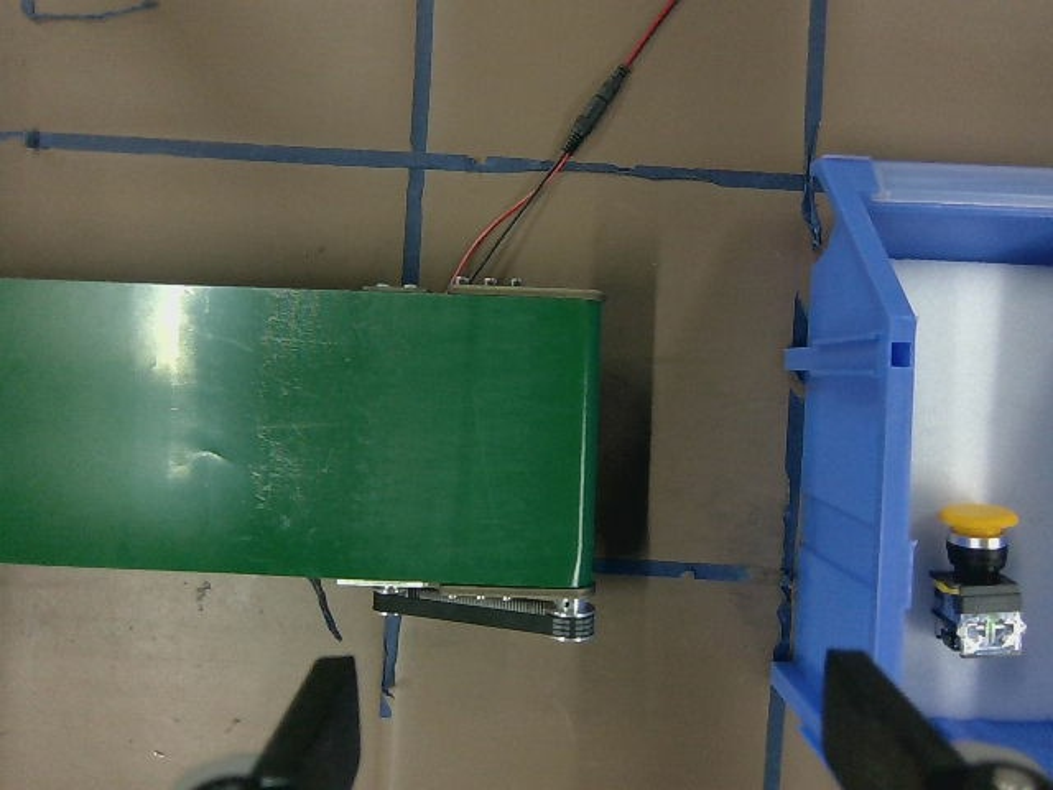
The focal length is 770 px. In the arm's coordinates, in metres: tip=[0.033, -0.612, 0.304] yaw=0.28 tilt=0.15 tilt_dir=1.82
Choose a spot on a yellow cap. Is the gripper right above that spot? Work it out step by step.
Yellow cap: pixel (966, 519)
Going straight down, the gripper lands at: (553, 523)
Gap right in the picture: about 0.221 m
Gap up in the picture: about -0.003 m
Picture right, in the arm's axes = (cos(yaw), sin(yaw)) = (cos(0.28), sin(0.28)) = (0.961, 0.276)
Picture up, in the arm's axes = (-sin(yaw), cos(yaw)) = (-0.276, 0.961)
Move = gap right * picture right + gap up * picture up = 0.221 * (0.961, 0.276) + (-0.003) * (-0.276, 0.961) = (0.213, 0.058) m
Target = tip + move = (0.033, -0.612) + (0.213, 0.058) = (0.246, -0.554) m
Distance to move = sqrt(0.213^2 + 0.058^2) = 0.221 m
Lined up (within 0.02 m)? 0.221 >= 0.02, so no
